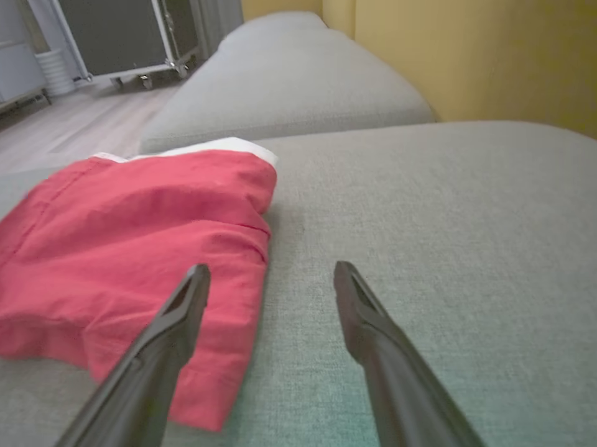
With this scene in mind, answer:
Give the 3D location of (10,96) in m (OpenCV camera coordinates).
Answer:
(-2.104, -0.945, 2.051)

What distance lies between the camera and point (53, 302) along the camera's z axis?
4.84 inches

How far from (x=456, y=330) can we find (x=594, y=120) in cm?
55.9

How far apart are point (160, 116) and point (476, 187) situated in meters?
0.577

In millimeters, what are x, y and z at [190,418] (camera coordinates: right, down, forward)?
(-42, 76, 110)

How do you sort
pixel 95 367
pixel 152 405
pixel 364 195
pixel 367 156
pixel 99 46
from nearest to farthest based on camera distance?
pixel 152 405, pixel 95 367, pixel 364 195, pixel 367 156, pixel 99 46

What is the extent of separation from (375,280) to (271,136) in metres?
0.429

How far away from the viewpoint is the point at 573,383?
0.438 feet

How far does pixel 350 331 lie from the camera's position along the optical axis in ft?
0.283

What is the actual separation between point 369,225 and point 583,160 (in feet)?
0.745

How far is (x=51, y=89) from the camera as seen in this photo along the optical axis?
258.2 cm

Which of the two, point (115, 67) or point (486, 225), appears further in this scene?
point (115, 67)

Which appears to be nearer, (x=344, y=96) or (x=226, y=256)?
(x=226, y=256)

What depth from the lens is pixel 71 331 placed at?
0.428ft

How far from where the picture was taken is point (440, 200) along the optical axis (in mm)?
240

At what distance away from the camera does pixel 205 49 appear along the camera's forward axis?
3241 mm

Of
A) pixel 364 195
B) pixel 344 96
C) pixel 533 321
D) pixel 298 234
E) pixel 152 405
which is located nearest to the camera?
pixel 152 405

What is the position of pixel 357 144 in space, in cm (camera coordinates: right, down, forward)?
(6.0, -8.2, 33.4)

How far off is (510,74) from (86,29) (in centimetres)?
272.7

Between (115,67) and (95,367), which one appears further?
(115,67)

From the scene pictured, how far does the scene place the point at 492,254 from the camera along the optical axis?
193 millimetres

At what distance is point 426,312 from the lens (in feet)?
0.531

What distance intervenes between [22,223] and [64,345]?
9.0 cm
